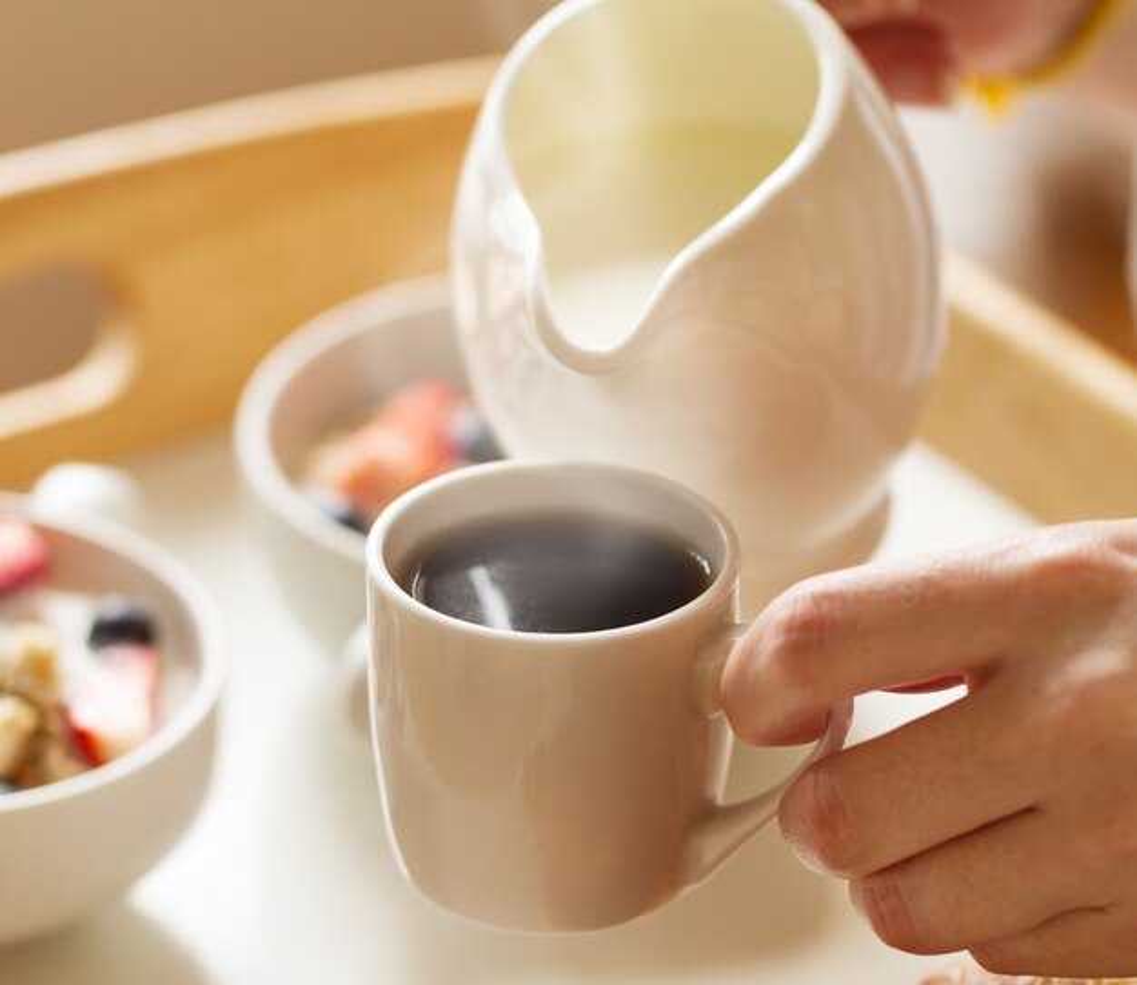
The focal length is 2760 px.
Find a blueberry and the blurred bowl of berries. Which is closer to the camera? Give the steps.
Blueberry: pixel (120, 624), depth ≈ 61.1 cm
Blurred bowl of berries: pixel (351, 440), depth ≈ 70.5 cm
Depths: 61.1 < 70.5
Closer to the camera: blueberry
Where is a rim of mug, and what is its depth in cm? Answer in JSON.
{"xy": [553, 466], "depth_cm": 50.4}
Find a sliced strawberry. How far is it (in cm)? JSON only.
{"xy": [396, 447], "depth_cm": 68.0}
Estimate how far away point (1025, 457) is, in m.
0.73
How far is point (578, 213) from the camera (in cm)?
58.7
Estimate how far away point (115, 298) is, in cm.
77.4
